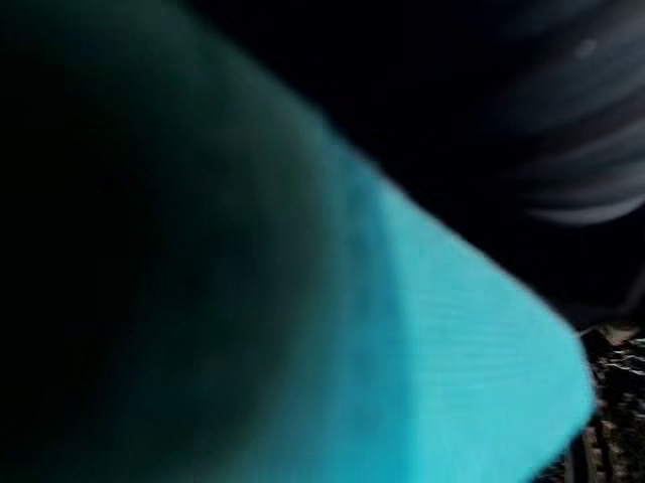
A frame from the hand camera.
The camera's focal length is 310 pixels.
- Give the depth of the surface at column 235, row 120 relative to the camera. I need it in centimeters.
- Looks like 5.5cm.
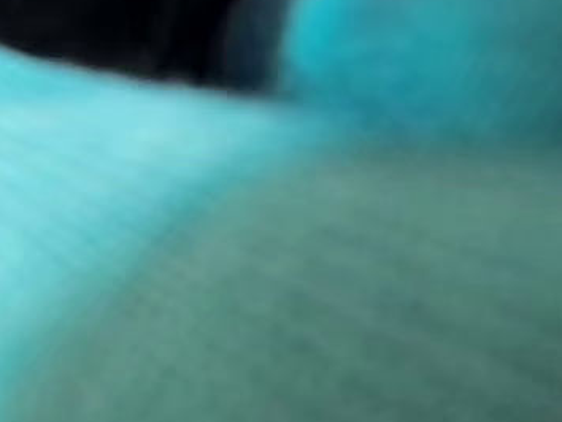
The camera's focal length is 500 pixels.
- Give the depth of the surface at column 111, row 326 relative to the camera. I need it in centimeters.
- Looks like 2.3cm.
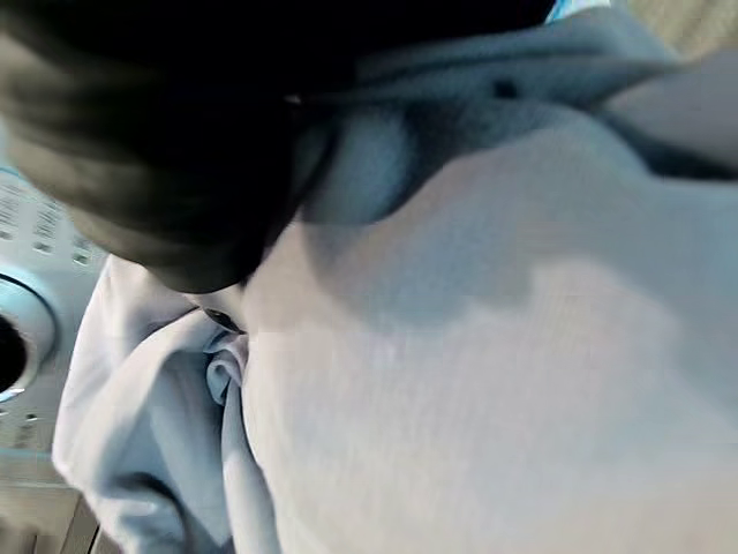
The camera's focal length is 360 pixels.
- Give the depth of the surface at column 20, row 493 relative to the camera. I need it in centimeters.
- Looks like 22.3cm.
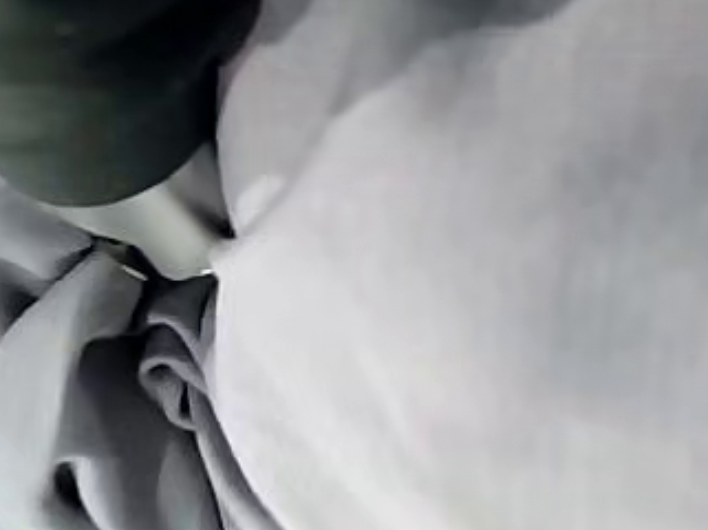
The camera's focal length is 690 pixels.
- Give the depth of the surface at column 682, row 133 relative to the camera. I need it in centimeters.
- Looks like 5.0cm.
